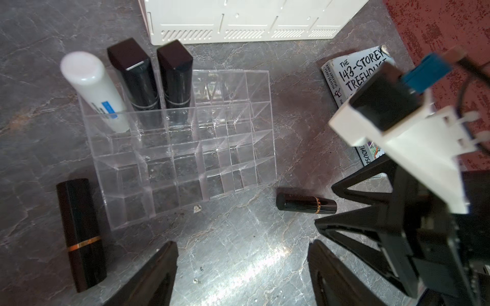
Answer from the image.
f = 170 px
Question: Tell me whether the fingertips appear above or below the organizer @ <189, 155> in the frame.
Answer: below

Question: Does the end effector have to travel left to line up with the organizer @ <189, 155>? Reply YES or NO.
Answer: YES

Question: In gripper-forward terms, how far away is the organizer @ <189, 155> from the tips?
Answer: 10.5 cm

